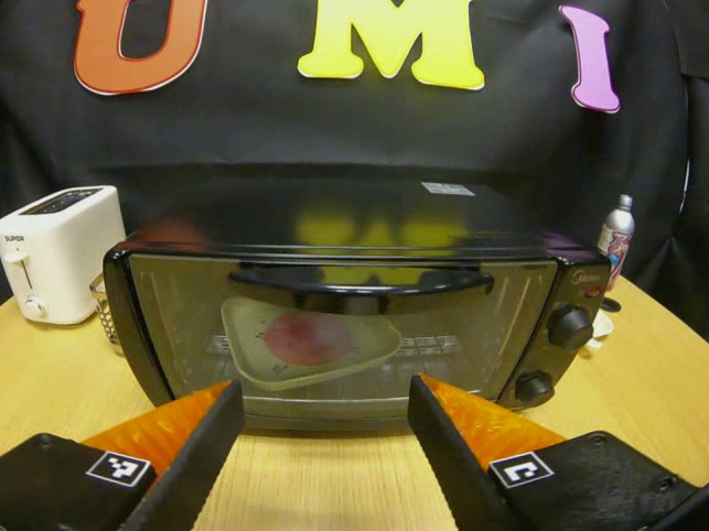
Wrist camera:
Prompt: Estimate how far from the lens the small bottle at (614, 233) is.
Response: About 44.2 cm from the camera.

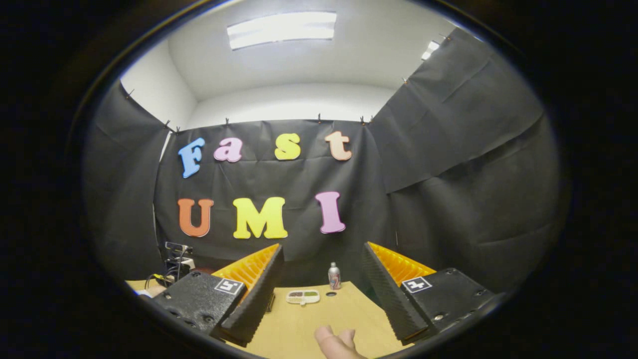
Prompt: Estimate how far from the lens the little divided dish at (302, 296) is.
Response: About 58.6 cm from the camera.

